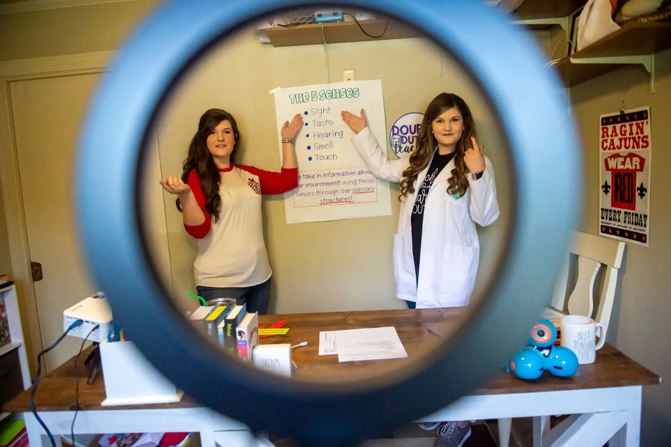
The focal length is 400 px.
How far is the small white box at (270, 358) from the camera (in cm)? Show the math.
Edges: (252, 360), (291, 360)
Actual span ≈ 7.3 cm
Apparent span = 291 - 252 = 39 px
Depth = focal length × actual span / apparent span = 400 × 7.3 / 39 = 74.9 cm
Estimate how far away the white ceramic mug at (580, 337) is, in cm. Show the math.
Edges: (581, 315), (581, 364)
Actual span ≈ 10.7 cm
Apparent span = 364 - 315 = 49 px
Depth = focal length × actual span / apparent span = 400 × 10.7 / 49 = 87.3 cm
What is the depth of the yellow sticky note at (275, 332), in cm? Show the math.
Edges: (258, 332), (287, 332)
Actual span ≈ 8.0 cm
Apparent span = 287 - 258 = 29 px
Depth = focal length × actual span / apparent span = 400 × 8.0 / 29 = 110.3 cm
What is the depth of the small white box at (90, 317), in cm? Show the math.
Edges: (63, 318), (112, 318)
Actual span ≈ 9.6 cm
Apparent span = 112 - 63 = 49 px
Depth = focal length × actual span / apparent span = 400 × 9.6 / 49 = 78.4 cm
